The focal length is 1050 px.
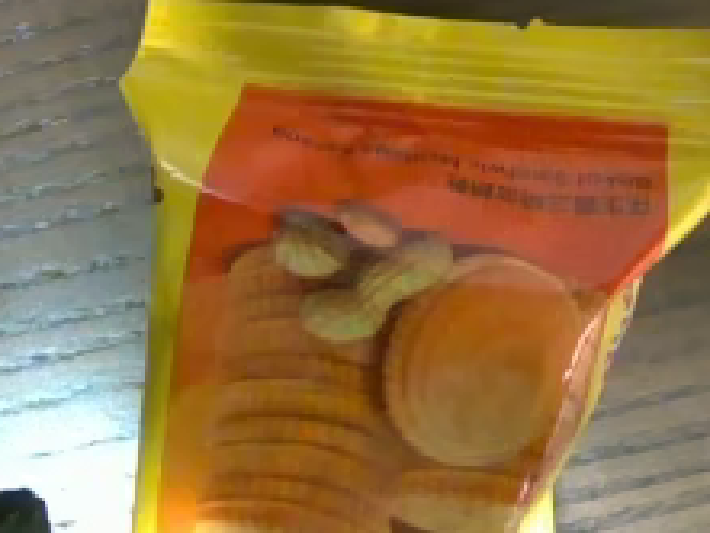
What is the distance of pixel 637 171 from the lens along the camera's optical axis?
89mm

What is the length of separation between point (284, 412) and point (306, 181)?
0.021 meters

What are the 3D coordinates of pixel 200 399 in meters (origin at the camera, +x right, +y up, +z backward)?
(-0.014, -0.012, -0.098)

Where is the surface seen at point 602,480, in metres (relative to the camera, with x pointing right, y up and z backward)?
(0.031, -0.027, -0.132)

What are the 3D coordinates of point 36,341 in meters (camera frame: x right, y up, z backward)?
(-0.039, -0.009, -0.131)

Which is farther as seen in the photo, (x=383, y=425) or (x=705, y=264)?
(x=705, y=264)

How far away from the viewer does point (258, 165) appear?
0.097m

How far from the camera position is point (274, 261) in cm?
9.5

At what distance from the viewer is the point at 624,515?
13.3cm

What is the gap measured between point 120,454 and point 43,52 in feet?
0.165

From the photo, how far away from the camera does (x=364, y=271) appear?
93 millimetres

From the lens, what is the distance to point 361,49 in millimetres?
98

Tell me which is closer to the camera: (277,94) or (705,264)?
(277,94)

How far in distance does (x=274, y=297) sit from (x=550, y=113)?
1.17 inches

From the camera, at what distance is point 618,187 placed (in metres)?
0.089

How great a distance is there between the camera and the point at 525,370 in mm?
91

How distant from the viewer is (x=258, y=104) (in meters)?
0.098
